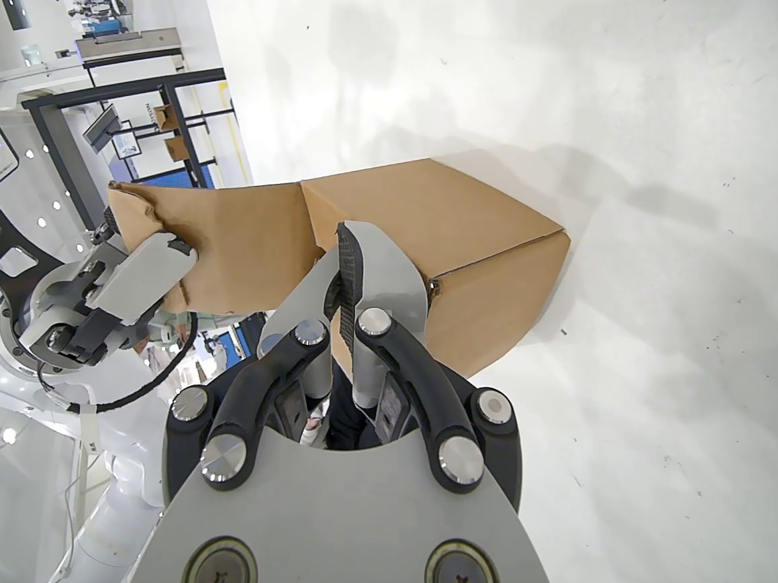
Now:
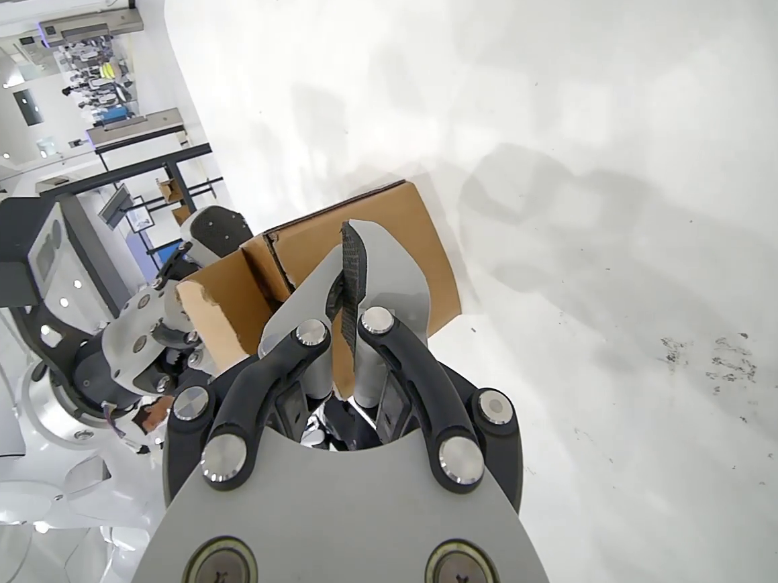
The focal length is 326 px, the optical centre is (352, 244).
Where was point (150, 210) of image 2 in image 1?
[137, 137]
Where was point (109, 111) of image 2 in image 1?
[101, 23]
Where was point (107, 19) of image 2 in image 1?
out of view
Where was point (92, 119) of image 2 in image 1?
[82, 29]
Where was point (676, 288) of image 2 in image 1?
out of view
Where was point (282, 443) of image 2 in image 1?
on the gripper
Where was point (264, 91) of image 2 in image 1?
[314, 3]
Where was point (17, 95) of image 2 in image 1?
out of view
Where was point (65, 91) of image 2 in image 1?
out of view
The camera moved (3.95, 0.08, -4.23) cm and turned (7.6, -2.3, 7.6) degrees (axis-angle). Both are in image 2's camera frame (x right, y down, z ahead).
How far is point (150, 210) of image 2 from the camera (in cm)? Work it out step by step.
Match in image 1: (137, 137)
Lens distortion: small
With the camera's turn undone = (137, 137) rotated by (-7.6, 2.3, -7.6) degrees = (152, 212)
Shift in x = 152 − 150 = 2 px, too small to triangulate
Estimated depth ≈ 331.7 cm
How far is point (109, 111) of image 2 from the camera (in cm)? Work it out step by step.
Match in image 1: (101, 23)
Lens distortion: too large to triangulate
Estimated depth ≈ 449.3 cm
